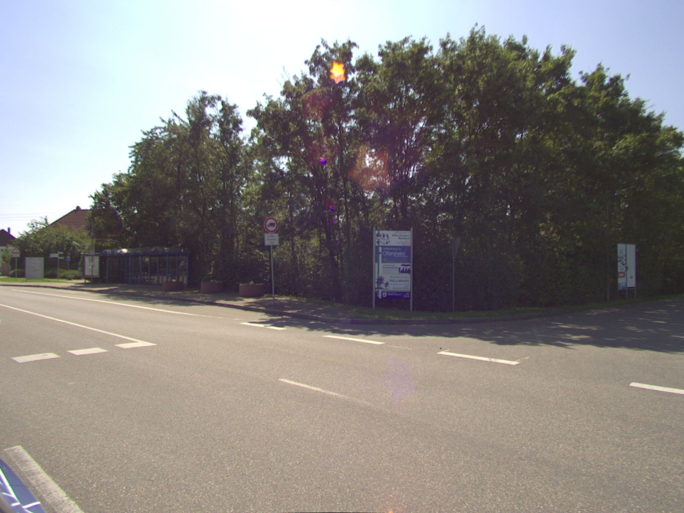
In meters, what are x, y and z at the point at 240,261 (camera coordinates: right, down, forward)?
(-5.67, 0.29, 23.65)

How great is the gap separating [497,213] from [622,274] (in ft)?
41.3

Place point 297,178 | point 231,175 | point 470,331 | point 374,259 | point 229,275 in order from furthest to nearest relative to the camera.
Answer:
point 231,175
point 229,275
point 297,178
point 374,259
point 470,331

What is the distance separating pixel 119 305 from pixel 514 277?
15870mm

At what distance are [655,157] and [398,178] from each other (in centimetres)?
1315

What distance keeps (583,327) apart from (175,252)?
25.2 metres

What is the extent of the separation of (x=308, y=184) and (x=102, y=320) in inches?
352

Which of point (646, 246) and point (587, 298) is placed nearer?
point (587, 298)

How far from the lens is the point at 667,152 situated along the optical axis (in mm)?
21804

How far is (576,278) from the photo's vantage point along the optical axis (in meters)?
20.2

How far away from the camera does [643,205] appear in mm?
25134

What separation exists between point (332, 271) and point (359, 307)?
345 centimetres

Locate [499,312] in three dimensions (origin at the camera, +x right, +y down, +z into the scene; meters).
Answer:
(5.52, 1.91, 15.11)

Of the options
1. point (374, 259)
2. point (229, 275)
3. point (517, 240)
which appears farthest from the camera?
point (229, 275)

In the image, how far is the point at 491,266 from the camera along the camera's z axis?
1580 centimetres

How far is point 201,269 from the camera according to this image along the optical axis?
96.8 ft

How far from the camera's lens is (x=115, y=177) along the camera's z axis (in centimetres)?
3684

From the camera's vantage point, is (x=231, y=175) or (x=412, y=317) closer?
(x=412, y=317)

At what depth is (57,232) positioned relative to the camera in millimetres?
65177

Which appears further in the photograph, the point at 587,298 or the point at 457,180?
the point at 587,298

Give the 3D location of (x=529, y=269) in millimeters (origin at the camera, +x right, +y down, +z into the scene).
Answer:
(7715, 504, 17711)

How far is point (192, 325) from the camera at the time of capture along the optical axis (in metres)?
11.4

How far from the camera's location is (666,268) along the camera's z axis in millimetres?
33984
